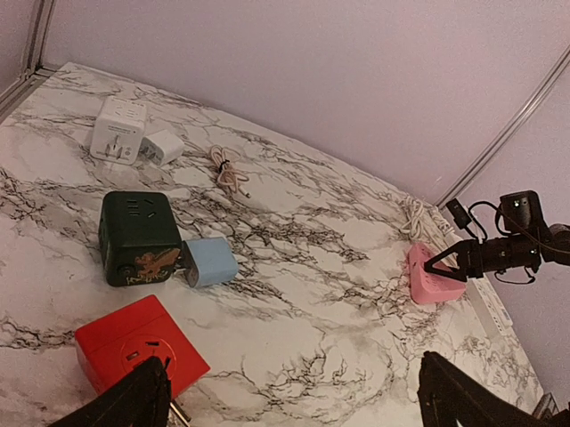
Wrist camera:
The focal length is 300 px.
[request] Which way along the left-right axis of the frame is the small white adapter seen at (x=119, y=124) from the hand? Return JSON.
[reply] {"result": "left"}
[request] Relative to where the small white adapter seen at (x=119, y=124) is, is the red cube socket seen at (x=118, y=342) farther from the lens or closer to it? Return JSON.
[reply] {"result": "closer"}
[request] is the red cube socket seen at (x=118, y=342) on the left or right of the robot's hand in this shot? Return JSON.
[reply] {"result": "left"}
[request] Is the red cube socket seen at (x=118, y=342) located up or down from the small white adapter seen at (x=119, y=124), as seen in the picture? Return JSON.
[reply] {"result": "down"}
